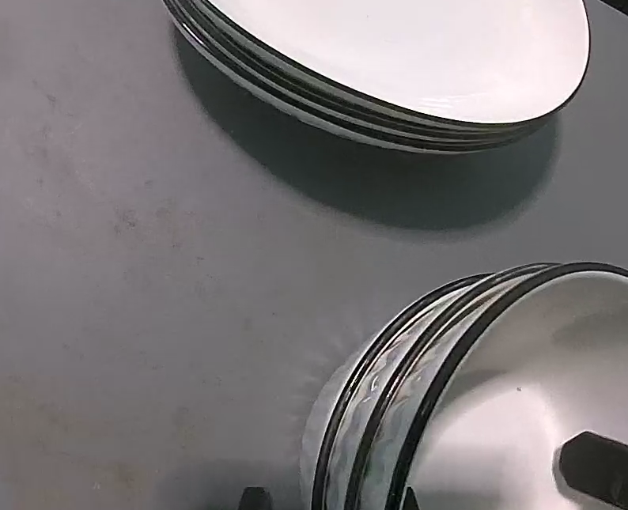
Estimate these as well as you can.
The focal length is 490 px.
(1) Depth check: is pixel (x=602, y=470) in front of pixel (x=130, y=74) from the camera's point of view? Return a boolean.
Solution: true
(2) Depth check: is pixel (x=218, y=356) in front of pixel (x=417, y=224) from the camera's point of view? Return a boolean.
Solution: true
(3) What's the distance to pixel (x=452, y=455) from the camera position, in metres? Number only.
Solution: 0.129
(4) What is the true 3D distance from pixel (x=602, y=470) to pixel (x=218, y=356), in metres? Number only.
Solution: 0.115
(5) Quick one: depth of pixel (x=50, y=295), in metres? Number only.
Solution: 0.122
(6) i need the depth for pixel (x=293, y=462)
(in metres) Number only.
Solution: 0.130
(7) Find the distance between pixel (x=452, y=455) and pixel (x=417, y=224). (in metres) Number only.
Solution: 0.074
